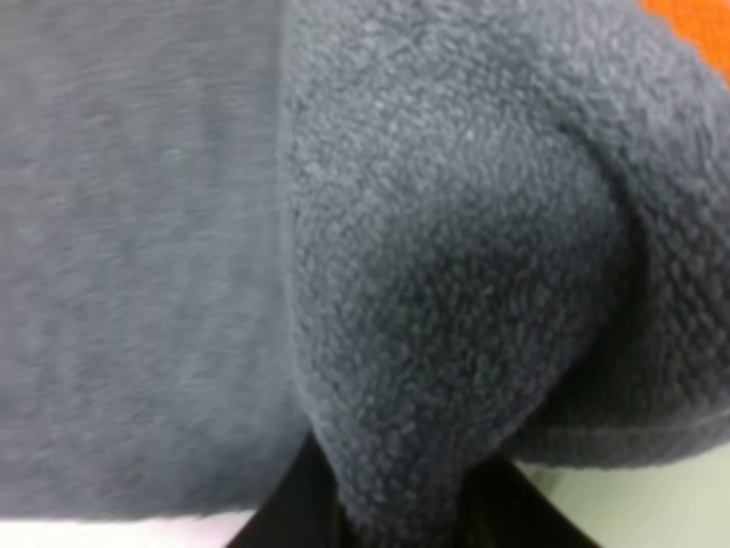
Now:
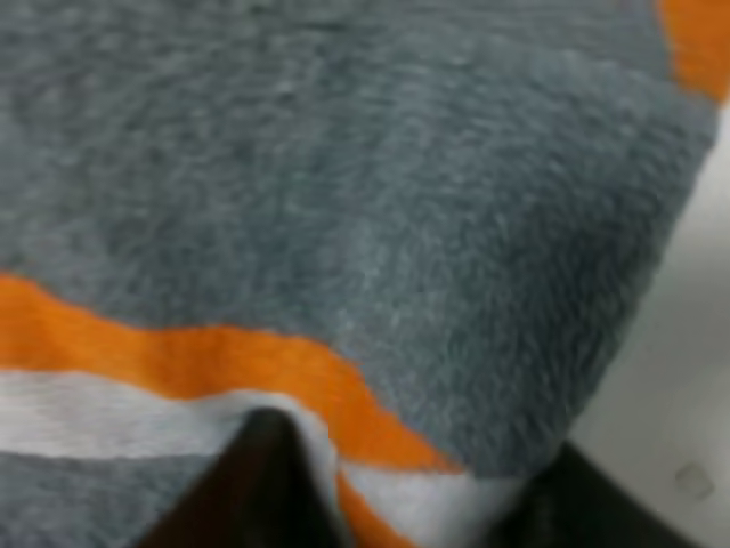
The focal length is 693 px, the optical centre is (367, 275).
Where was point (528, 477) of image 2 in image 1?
on the gripper
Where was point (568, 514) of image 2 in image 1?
on the gripper
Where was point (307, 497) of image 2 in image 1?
on the gripper
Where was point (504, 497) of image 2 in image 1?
on the gripper
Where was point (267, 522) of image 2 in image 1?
on the gripper
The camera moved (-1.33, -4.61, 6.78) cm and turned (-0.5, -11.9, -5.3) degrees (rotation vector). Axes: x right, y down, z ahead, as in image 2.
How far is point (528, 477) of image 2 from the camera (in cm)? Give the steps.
Same point in image 1: it moves with the camera, so can't triangulate
Depth ≈ 9.3 cm
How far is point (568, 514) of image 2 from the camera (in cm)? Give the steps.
Same point in image 1: it moves with the camera, so can't triangulate
Depth ≈ 8.0 cm
